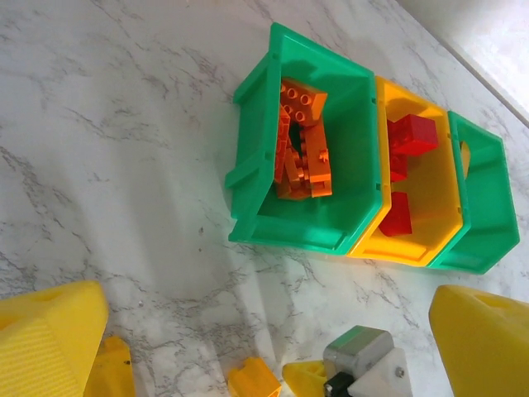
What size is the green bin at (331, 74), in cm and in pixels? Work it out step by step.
True size ≈ 18.3 cm
Edge pixels: (298, 248), (318, 44)
Size in pixels = √((318 − 298)² + (248 − 44)²) = 205 px
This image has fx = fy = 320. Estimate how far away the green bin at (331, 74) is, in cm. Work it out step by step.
Depth = focal length × true size ÷ size in pixels = 320 × 18.3 ÷ 205 = 28.6 cm
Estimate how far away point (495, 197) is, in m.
0.42
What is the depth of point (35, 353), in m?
0.07
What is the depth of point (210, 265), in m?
0.28
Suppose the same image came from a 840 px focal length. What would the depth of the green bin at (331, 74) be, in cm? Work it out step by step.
Depth = focal length × true size ÷ size in pixels = 840 × 18.3 ÷ 205 = 75.0 cm
